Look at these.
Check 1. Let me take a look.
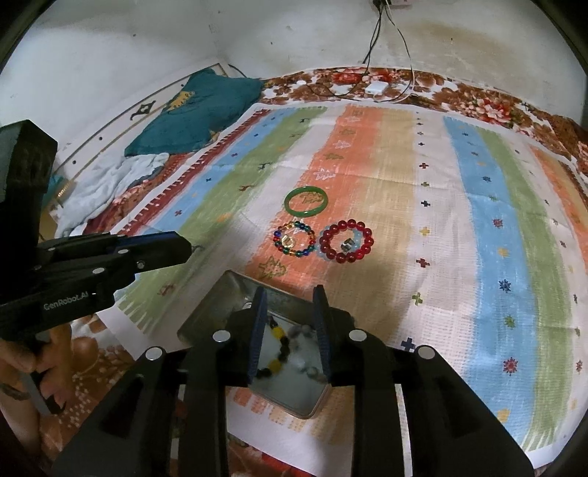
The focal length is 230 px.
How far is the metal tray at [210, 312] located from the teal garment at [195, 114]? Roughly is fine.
765 mm
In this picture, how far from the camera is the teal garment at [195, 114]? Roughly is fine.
681 mm
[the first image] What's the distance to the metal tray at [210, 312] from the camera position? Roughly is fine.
212 mm
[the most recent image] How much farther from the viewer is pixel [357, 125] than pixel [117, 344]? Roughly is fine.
291 mm
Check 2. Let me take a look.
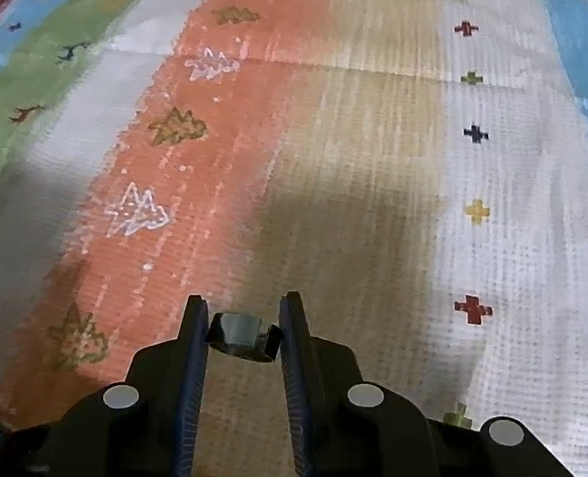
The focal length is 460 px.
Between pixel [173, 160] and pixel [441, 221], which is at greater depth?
pixel [173, 160]
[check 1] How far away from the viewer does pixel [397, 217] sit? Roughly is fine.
314 mm
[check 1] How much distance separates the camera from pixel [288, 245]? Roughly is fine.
322 mm
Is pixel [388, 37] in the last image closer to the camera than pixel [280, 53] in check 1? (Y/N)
Y
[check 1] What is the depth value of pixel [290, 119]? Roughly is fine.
645 mm
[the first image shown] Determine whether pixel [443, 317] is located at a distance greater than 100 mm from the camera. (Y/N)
Y
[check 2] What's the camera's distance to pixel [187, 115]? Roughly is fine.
296 mm
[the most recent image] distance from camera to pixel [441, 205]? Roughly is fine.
244 mm
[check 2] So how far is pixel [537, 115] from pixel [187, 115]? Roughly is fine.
239 mm
